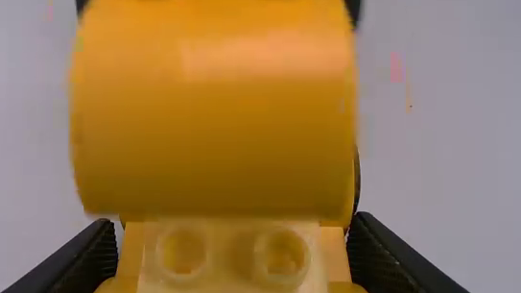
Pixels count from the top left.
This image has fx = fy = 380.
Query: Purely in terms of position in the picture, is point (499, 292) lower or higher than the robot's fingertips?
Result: lower
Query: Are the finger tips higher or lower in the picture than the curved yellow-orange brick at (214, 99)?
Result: lower
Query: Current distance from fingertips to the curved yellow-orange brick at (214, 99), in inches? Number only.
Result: 2.5
